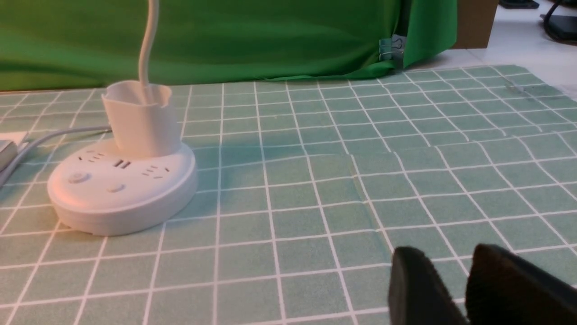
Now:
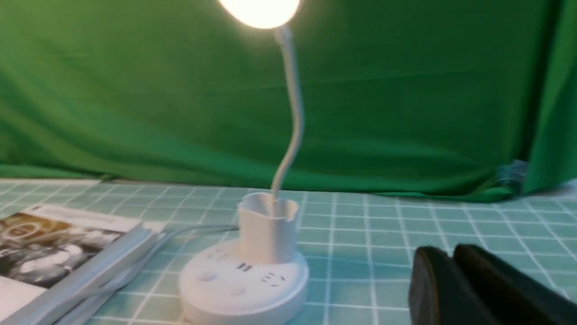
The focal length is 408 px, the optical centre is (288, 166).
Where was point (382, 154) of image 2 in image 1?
[268, 37]
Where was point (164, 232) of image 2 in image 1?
[25, 141]
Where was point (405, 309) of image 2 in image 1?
[296, 182]
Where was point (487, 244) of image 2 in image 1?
[371, 116]
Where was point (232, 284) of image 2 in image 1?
[109, 182]
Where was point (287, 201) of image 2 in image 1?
[160, 87]
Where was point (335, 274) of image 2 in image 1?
[226, 161]
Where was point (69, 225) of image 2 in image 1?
out of view
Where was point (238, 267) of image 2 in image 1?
[115, 165]
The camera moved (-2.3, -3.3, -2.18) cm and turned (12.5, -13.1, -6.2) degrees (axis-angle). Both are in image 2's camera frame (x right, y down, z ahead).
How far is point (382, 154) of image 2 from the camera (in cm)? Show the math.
In image 1: (268, 37)
Lens distortion: small
With the camera's turn undone = (268, 37) rotated by (-12.5, 13.1, 6.2) degrees = (370, 132)
Parallax in y = 132 - 154 = -22 px
Pixels from centre = 132 - 166 = -34 px
Depth = (focal length × move down - pixels from centre × move ahead) / parallax = (408 × (-3.3) - (-34) × (-2.18)) / (-22) = (-1346.4 - 74.12) / (-22) = -1420.52 / (-22) = 64.6 cm
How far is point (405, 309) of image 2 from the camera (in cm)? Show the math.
In image 1: (296, 182)
Lens distortion: small
With the camera's turn undone = (296, 182) rotated by (-12.5, 13.1, 6.2) degrees = (387, 282)
Parallax in y = 282 - 309 = -27 px
Pixels from centre = 282 - 166 = 116 px
Depth = (focal length × move down - pixels from centre × move ahead) / parallax = (408 × (-3.3) - 116 × (-2.18)) / (-27) = (-1346.4 - (-252.88)) / (-27) = -1093.52 / (-27) = 40.5 cm
